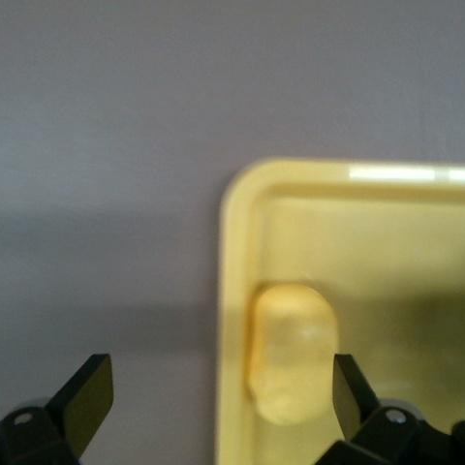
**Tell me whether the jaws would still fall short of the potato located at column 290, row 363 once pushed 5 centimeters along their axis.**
Yes

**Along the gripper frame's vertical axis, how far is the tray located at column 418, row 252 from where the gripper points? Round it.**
You need 4 centimeters up.

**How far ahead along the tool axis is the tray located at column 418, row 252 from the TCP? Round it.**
Approximately 12 centimeters.

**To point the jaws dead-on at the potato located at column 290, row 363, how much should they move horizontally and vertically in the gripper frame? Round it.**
It's 4 centimeters right and 3 centimeters down in the gripper's frame.

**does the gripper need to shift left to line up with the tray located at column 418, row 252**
No

